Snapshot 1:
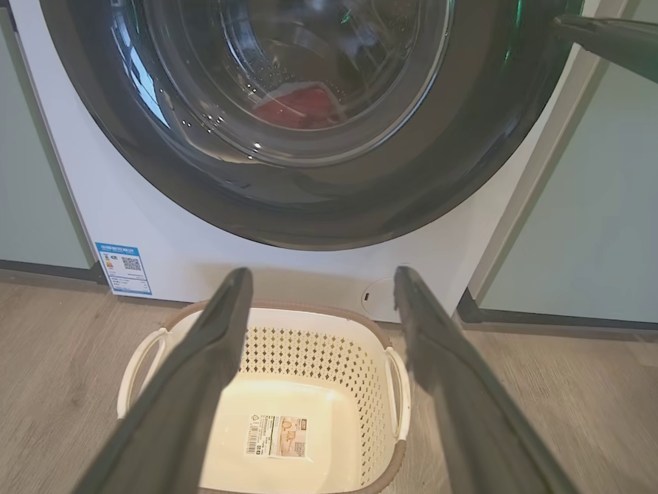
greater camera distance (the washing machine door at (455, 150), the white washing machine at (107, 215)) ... white washing machine
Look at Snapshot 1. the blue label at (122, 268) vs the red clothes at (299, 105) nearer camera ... red clothes
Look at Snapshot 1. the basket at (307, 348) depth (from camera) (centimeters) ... 56
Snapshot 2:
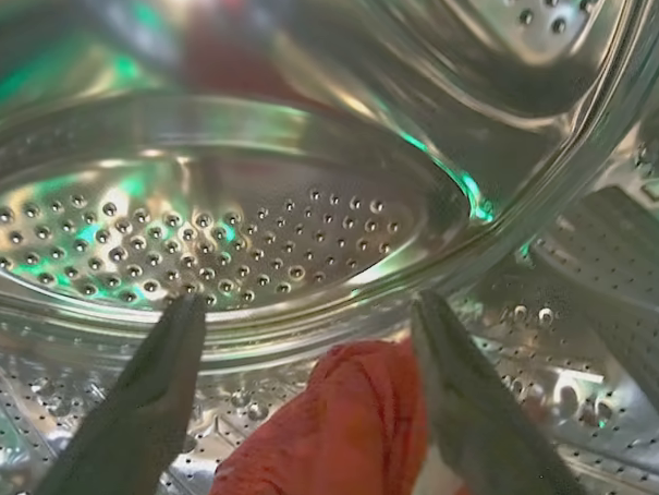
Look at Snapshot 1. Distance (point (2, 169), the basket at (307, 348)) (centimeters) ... 51
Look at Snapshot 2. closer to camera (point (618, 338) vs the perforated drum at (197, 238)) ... point (618, 338)
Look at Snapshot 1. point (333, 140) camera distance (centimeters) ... 44
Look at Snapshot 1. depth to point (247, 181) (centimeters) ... 46
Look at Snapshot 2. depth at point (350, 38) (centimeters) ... 27
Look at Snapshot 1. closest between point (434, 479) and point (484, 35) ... point (484, 35)
